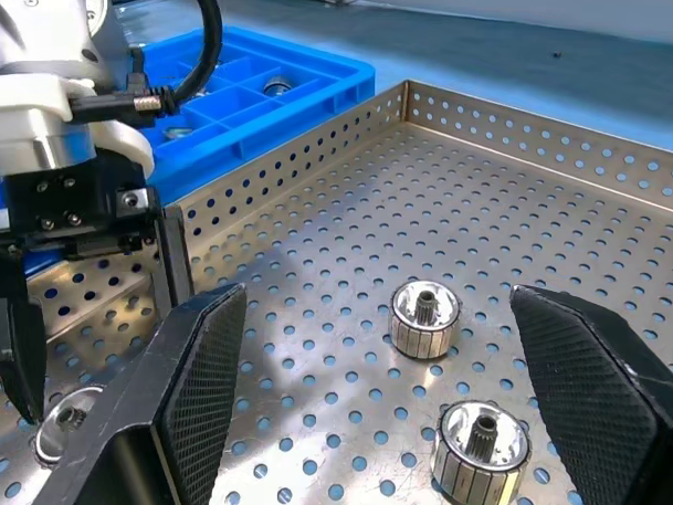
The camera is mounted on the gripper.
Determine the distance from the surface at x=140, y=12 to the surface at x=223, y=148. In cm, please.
Around 70.8cm, point to point.

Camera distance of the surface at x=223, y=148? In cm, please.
That's 28.3cm.

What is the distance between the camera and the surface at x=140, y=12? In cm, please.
Around 80.0cm.

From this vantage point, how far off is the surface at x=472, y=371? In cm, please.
It's roughly 21.6cm from the lens.

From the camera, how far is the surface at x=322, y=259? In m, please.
Close to 0.280m.

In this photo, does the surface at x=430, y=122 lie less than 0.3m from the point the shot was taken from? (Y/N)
N

